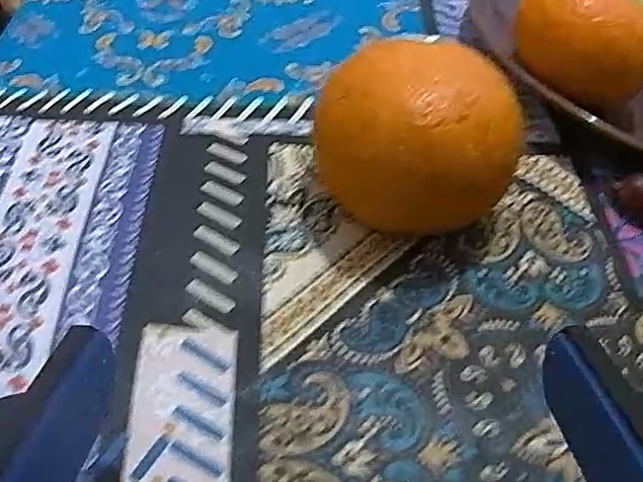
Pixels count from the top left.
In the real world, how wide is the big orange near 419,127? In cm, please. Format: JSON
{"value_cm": 6.3}

